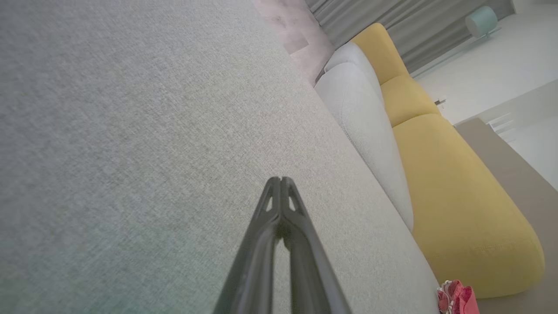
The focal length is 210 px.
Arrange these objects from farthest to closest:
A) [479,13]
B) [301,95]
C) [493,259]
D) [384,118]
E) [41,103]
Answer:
1. [479,13]
2. [384,118]
3. [493,259]
4. [301,95]
5. [41,103]

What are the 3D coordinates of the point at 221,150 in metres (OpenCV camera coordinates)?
(-0.045, -0.012, 0.167)

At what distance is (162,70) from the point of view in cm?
15.7

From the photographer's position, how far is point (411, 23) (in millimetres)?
2908

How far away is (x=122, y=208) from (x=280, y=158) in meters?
0.14

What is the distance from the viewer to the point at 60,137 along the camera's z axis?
102 millimetres

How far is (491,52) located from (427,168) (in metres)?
2.25

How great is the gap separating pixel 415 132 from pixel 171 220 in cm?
160.3

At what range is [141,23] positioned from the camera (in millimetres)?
160

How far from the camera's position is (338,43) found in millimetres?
3309

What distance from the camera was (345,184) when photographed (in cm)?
30.5

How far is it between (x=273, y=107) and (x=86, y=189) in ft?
0.61

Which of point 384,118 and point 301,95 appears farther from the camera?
point 384,118

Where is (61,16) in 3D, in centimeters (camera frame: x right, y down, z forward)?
(-13.3, -9.1, 12.0)

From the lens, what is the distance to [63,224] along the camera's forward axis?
94mm

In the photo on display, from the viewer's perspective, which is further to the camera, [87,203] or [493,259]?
[493,259]

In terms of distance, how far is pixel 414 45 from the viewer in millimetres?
3048

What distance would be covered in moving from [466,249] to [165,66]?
964 millimetres

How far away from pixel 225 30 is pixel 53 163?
0.22m

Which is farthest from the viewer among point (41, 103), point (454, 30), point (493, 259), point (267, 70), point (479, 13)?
point (454, 30)

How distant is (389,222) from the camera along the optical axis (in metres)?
0.39

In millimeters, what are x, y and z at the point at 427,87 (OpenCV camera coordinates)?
(1802, -961, 2525)
